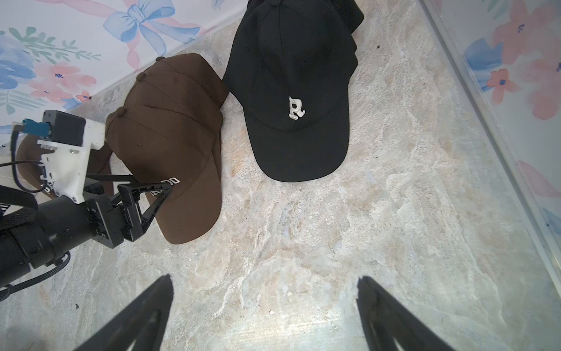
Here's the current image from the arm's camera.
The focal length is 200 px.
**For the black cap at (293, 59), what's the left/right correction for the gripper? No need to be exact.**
29 mm right

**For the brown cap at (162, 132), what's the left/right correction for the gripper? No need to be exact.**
155 mm left

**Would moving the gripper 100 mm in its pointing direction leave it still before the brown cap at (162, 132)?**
yes

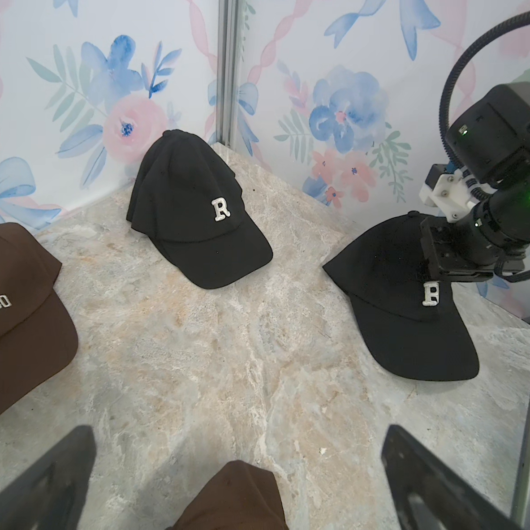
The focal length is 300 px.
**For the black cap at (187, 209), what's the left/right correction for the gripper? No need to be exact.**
83 mm left

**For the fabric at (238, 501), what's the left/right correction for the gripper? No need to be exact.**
1 mm left

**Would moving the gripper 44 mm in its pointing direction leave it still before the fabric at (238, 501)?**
yes

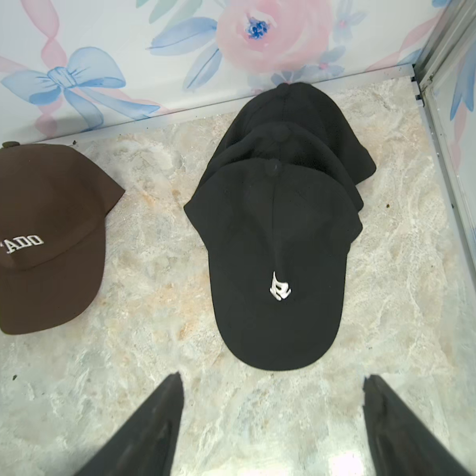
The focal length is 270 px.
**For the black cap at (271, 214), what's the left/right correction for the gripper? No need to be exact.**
7 mm left

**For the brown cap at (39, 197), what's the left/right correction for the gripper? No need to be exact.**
282 mm left

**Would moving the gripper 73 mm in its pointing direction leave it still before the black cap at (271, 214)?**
yes

